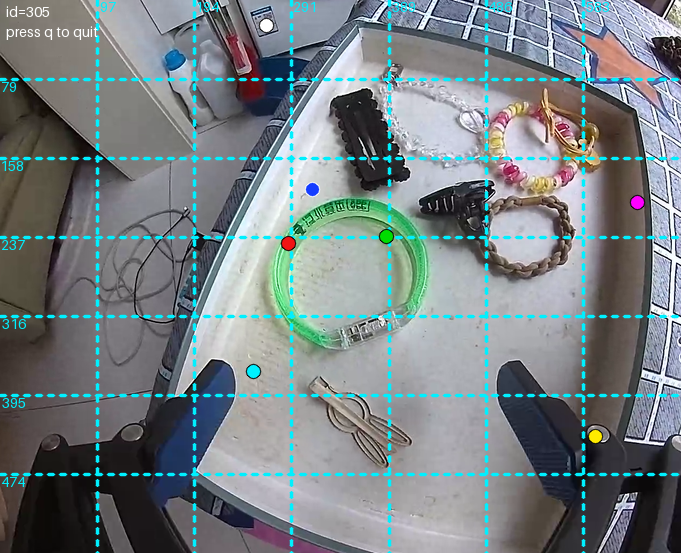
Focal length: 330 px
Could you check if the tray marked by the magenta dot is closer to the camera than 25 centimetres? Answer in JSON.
{"answer": true}
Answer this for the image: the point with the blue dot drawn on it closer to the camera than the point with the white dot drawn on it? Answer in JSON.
{"answer": true}
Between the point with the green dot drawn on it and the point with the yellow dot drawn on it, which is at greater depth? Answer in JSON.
{"answer": "point with the green dot drawn on it"}
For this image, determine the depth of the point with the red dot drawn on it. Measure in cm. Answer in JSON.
{"answer_cm": 17.1}
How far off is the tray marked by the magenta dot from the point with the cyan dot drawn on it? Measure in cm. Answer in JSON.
{"answer_cm": 24.3}
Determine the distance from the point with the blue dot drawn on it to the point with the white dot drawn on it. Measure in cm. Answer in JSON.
{"answer_cm": 100.4}
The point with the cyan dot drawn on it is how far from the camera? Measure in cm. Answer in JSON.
{"answer_cm": 16.7}
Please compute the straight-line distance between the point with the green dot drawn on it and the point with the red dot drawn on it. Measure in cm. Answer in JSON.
{"answer_cm": 5.2}
